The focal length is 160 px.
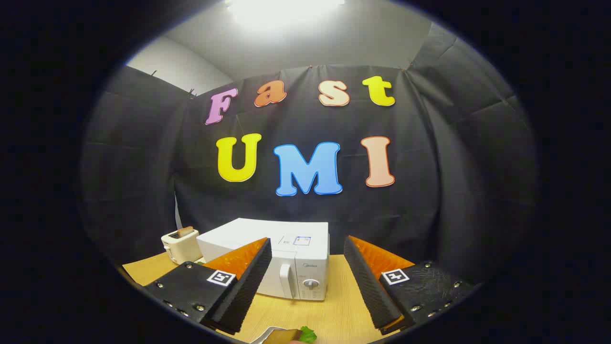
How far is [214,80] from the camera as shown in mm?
1547

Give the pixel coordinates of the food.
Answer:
(293,335)

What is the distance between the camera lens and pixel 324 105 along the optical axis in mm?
786

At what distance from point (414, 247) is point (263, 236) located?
75.6cm

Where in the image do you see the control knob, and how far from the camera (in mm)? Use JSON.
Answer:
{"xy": [310, 283], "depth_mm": 300}

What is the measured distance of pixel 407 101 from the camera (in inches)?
26.98

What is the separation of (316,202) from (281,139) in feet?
1.378

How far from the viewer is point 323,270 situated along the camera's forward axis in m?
0.295

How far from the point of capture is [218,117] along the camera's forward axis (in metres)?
0.891

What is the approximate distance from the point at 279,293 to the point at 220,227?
36.4cm

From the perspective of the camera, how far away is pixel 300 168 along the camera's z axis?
784 mm

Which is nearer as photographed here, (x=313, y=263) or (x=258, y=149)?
(x=313, y=263)

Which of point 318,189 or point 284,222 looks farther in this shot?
point 318,189

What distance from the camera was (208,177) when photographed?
87.0 centimetres

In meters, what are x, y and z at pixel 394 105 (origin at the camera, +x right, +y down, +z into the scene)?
(0.485, -0.484, 0.720)

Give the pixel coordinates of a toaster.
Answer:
(181, 246)

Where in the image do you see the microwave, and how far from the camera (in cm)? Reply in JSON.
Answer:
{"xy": [286, 261], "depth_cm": 32.0}

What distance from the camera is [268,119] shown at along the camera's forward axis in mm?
834

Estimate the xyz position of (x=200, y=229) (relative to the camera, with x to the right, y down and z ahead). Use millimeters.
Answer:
(-794, 426, 872)

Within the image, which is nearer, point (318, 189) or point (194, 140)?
point (318, 189)

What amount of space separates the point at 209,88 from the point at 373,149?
7.559 feet
